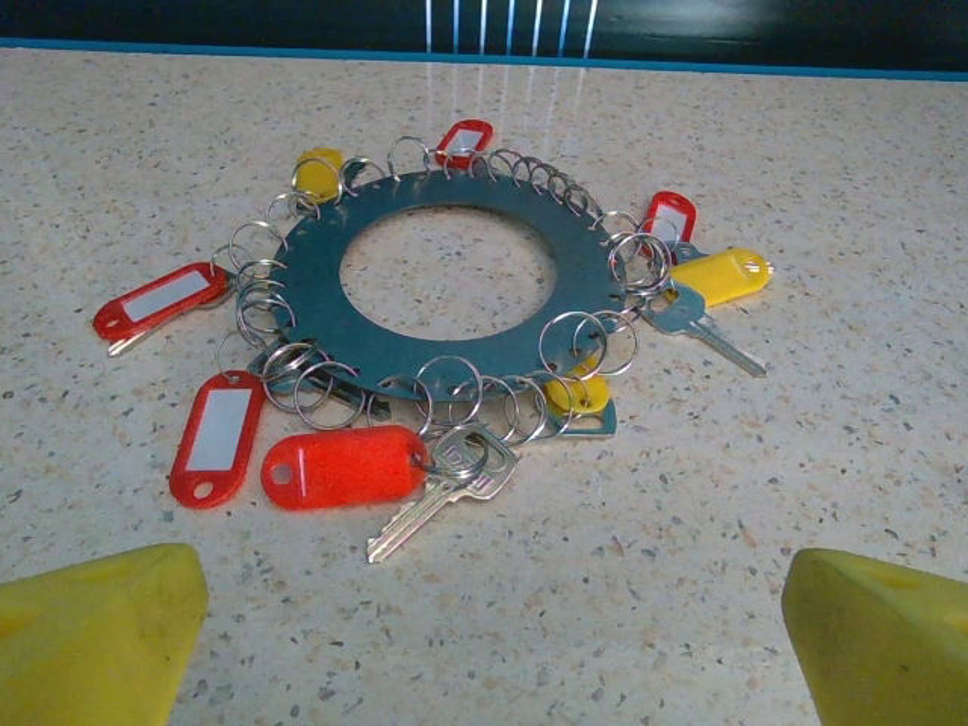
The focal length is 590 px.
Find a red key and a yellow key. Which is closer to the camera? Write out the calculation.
Red key: at (341, 468), depth ~ 17.3 cm
Yellow key: at (728, 276), depth ~ 24.3 cm
Depths: 17.3 < 24.3
Closer to the camera: red key
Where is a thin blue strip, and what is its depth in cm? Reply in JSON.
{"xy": [32, 44], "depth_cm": 37.0}
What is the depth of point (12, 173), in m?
0.27
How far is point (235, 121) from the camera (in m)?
0.31
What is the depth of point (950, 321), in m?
0.24
